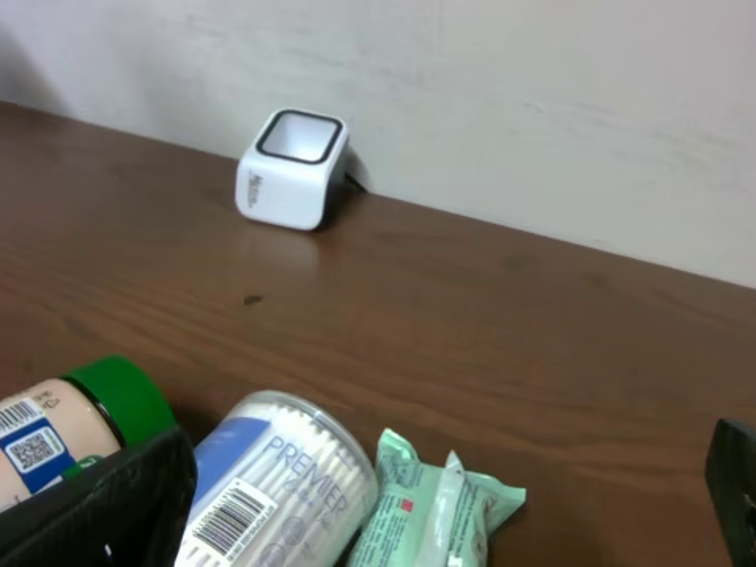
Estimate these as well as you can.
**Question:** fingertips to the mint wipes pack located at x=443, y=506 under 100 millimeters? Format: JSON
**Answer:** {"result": false}

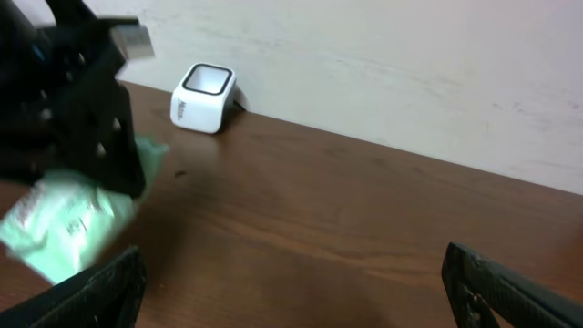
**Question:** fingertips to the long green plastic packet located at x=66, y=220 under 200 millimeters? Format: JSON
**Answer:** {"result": true}

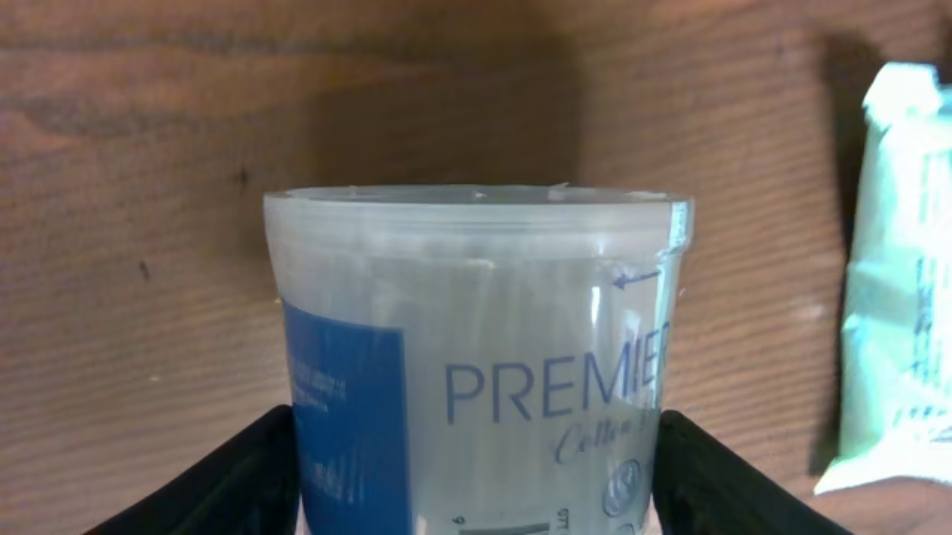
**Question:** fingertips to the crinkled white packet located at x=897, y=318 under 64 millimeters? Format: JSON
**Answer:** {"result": false}

